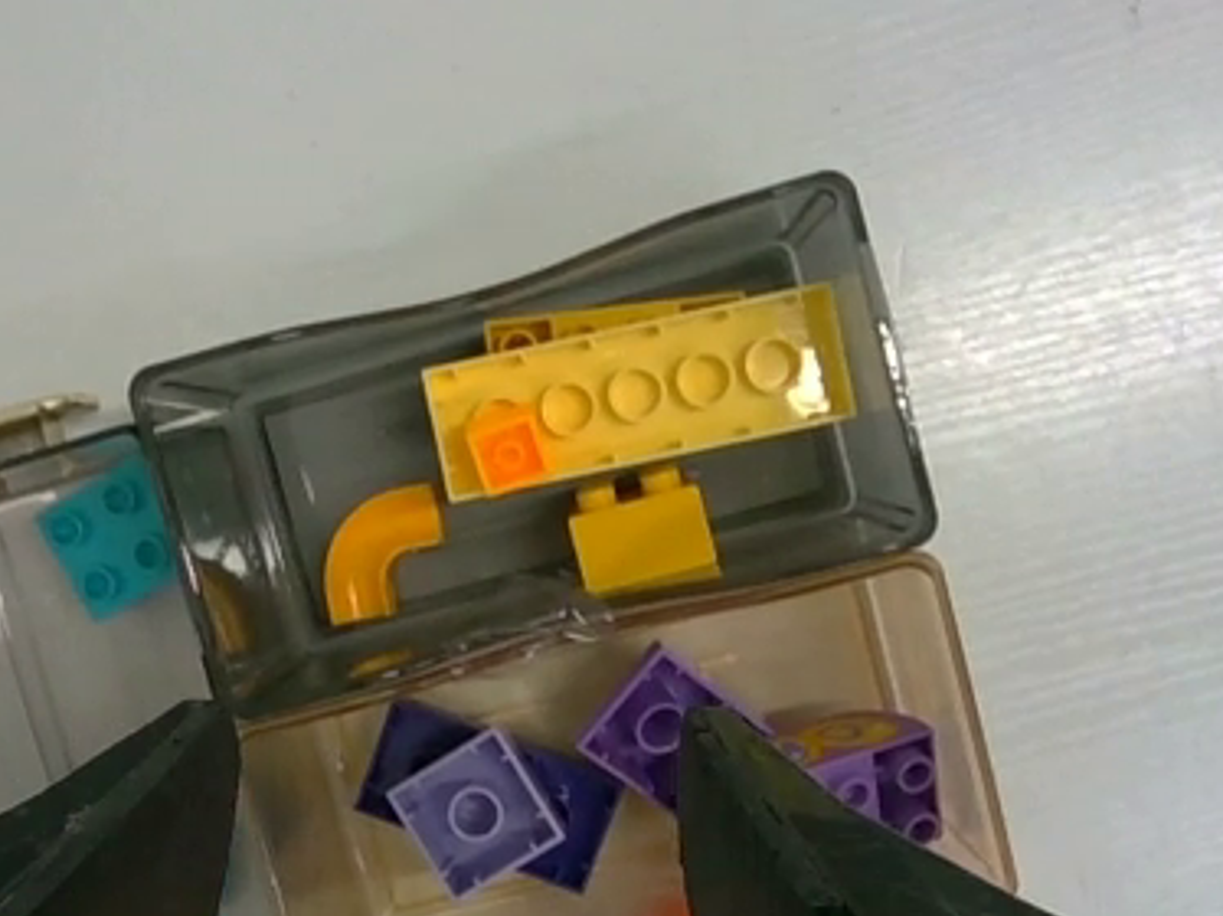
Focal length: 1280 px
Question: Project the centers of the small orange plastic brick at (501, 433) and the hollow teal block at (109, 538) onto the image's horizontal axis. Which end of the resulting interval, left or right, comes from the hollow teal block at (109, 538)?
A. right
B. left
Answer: B. left

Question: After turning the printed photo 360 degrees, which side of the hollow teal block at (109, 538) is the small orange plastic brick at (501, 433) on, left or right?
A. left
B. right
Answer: B. right

